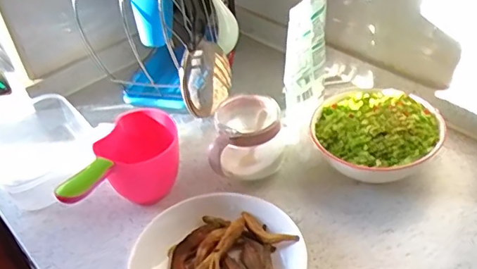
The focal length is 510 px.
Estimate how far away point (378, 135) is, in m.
0.661
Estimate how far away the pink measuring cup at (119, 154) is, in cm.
67.6
